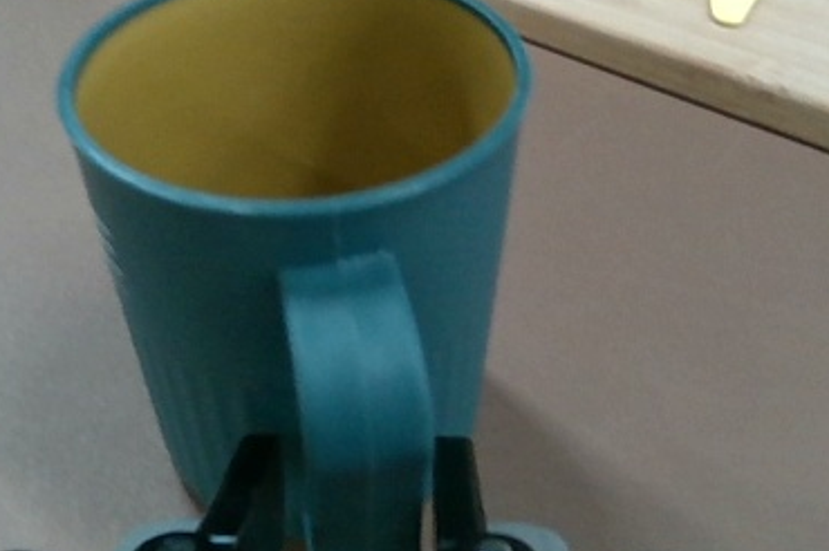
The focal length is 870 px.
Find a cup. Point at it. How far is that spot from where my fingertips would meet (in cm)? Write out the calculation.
Where the fingertips would meet: at (353, 519), depth ≈ 16.4 cm
Cup: at (294, 131), depth ≈ 19.3 cm
Forward = object depth - fingertip depth = 19.3 - 16.4 = 2.9 cm
Right of the fingertips ≈ -1.5 cm
Down from the fingertips ≈ -7.6 cm
Total distance = √(forward² + right² + down²) = √(2.9² + (-1.5)² + (-7.6)²) = 8.3 cm
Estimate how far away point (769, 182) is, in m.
0.288
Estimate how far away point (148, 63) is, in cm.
17.0
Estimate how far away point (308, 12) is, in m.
0.178
